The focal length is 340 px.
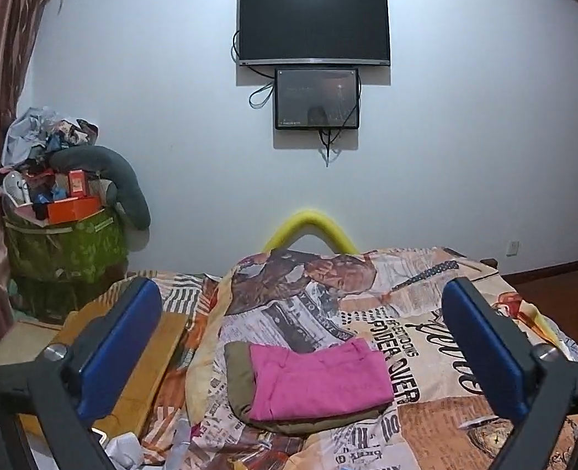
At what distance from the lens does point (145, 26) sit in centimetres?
142.7

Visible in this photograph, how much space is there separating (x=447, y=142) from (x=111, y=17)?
6.487 ft

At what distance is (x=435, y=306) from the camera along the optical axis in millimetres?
800

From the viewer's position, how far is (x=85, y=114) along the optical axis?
5.118ft

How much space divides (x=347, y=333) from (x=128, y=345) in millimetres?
733

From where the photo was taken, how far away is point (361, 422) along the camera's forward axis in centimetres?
49.3

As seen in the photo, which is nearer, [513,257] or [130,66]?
[130,66]

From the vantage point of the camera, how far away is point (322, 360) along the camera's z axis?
24.46 inches

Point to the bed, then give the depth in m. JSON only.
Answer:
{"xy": [455, 386], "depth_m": 0.505}

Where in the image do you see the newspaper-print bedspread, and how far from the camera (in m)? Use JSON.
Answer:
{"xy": [438, 436], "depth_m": 0.421}

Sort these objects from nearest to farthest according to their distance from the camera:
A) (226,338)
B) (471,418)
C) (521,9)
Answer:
(471,418), (226,338), (521,9)

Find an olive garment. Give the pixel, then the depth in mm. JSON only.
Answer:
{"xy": [239, 375], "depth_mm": 601}

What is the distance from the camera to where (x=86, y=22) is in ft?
4.61

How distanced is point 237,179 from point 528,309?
1.39m

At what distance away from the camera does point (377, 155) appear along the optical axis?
5.316 ft

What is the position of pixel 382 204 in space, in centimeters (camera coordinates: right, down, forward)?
(47.9, -15.3, 169.8)

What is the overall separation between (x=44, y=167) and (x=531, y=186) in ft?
9.06

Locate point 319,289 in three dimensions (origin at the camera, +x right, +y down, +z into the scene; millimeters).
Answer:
(82, 146, 902)

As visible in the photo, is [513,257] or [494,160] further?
[513,257]

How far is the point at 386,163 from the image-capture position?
1.63 m
